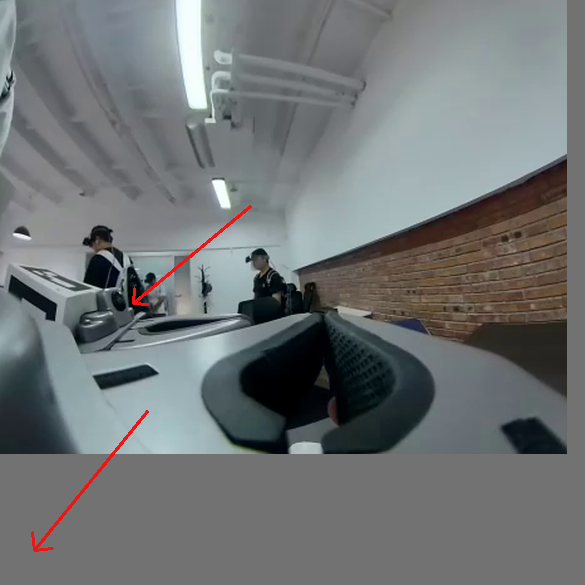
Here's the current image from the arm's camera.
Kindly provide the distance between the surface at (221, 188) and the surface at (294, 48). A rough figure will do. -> 2.7 m
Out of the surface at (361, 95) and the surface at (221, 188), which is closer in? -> The surface at (361, 95)
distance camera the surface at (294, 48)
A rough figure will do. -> 1.6 m
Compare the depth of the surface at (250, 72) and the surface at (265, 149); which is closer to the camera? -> The surface at (250, 72)
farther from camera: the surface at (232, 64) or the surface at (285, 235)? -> The surface at (285, 235)
